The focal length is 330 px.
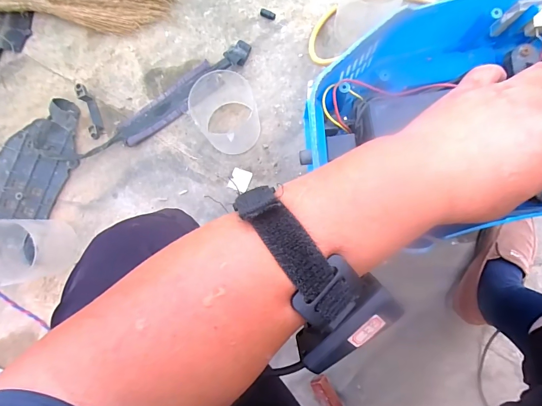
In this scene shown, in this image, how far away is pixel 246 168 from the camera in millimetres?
699

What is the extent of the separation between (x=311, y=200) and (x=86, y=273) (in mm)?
168

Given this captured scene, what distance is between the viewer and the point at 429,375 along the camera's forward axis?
0.629 m

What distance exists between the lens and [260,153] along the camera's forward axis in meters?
0.704

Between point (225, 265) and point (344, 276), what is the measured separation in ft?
0.202

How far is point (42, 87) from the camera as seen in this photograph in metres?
0.715

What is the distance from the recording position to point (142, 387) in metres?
0.138

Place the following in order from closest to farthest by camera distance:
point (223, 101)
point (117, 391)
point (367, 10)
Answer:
point (117, 391) < point (367, 10) < point (223, 101)

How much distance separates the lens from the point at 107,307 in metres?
0.154

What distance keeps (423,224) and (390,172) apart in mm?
34

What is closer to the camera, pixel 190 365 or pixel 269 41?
pixel 190 365

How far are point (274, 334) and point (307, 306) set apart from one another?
0.022m

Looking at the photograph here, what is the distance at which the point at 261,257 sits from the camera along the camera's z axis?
16.2cm

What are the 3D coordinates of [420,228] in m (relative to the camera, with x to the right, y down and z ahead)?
(0.082, 0.014, 0.179)

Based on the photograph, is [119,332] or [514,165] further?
[514,165]

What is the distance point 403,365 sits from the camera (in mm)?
644

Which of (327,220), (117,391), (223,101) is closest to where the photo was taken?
(117,391)

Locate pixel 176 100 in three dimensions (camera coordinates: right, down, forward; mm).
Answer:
(-205, -221, 705)

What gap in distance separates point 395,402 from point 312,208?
64.6cm

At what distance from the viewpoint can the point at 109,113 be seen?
28.15 inches

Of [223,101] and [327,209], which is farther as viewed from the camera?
[223,101]

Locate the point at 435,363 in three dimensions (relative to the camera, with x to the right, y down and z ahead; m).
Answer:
(0.316, 0.308, 0.628)

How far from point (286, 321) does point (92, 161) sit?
68.9 centimetres
